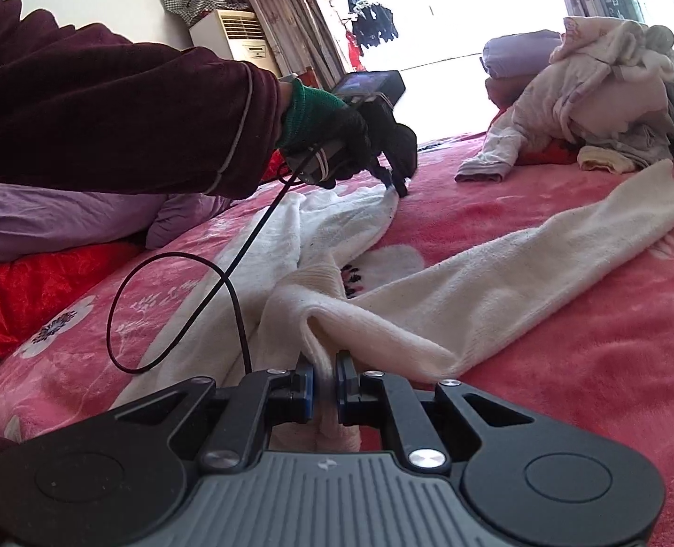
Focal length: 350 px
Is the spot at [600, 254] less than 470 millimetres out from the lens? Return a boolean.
true
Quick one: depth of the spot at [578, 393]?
around 129 millimetres
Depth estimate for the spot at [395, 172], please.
around 428 millimetres
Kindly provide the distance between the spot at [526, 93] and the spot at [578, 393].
around 497 millimetres
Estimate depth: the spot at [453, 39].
around 2702 millimetres
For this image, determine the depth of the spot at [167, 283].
around 503 millimetres
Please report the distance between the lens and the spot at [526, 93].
around 439 millimetres
